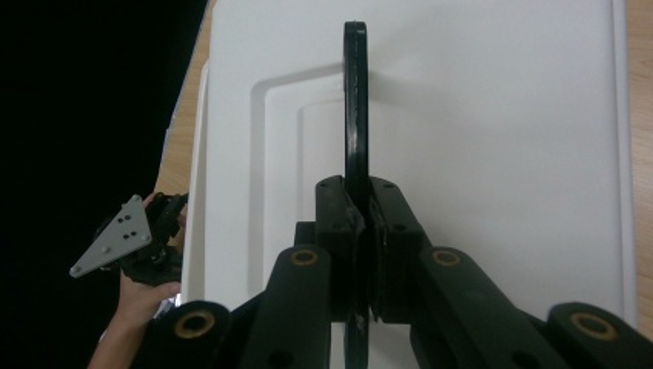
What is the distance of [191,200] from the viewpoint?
288 mm

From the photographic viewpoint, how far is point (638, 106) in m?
0.245

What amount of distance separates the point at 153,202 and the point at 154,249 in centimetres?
7.2

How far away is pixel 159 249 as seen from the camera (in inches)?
14.33

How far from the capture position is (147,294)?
0.376m

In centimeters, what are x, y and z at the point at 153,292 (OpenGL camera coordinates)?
(-19.4, -12.3, -37.4)

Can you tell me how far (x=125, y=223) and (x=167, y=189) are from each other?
0.191m

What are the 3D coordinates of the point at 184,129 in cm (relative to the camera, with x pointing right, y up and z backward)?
(-21.6, 8.3, -50.9)

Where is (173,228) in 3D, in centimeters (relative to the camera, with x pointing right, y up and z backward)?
(-18.2, -5.3, -39.9)

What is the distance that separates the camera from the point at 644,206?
0.239 metres

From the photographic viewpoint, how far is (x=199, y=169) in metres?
0.288

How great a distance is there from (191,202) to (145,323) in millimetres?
230

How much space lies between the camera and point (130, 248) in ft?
1.042

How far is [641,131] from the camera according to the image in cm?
24.3

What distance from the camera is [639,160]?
242 mm
